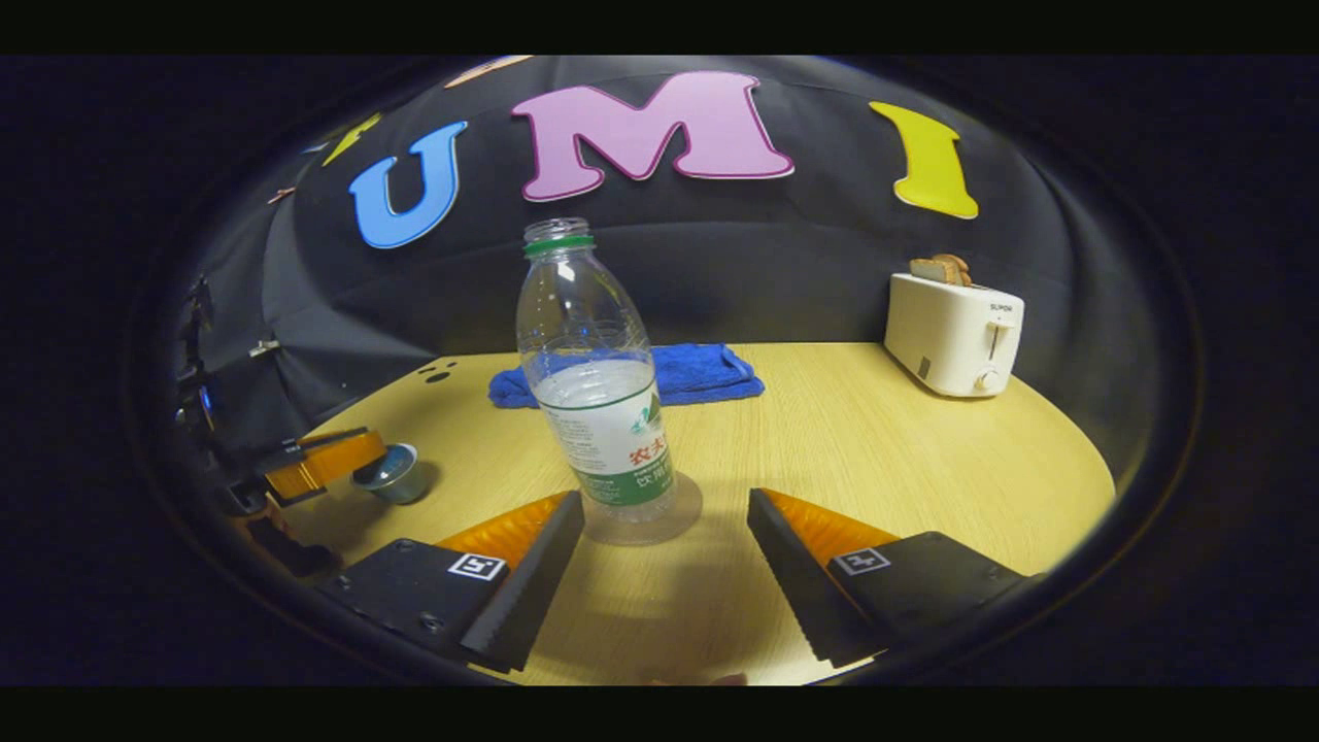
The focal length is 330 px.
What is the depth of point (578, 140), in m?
0.34
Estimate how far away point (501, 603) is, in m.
0.06
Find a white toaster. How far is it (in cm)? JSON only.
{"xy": [936, 343], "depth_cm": 29.9}
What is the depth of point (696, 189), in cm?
39.5
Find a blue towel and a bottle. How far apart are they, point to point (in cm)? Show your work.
Blue towel: at (721, 379), depth: about 39.0 cm
Bottle: at (583, 343), depth: about 14.2 cm
Gap in the image plane: about 10.9 cm
Depth gap = 39.0 - 14.2 = 24.8 cm
Straight-line distance = sqrt(gap in the image plane^2 + depth gap^2) = sqrt(10.9^2 + 24.8^2) = 27.1 cm
